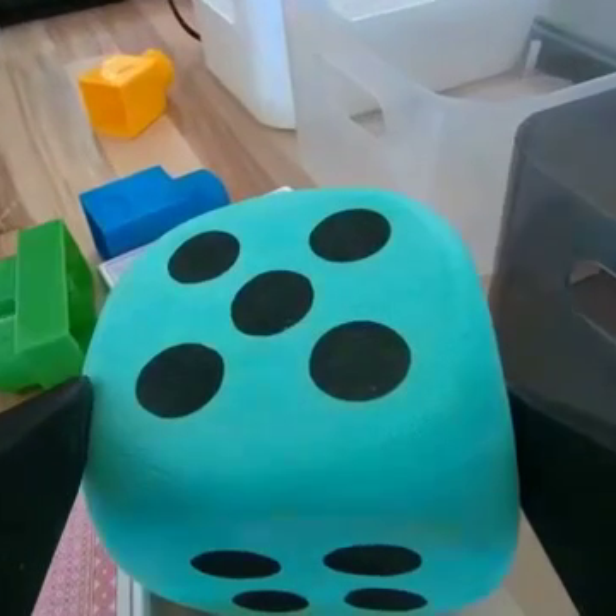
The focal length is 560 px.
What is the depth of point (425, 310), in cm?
10.1
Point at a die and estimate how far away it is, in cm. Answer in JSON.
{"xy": [298, 416], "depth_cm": 9.6}
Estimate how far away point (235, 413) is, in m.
0.100
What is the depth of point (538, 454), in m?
0.093
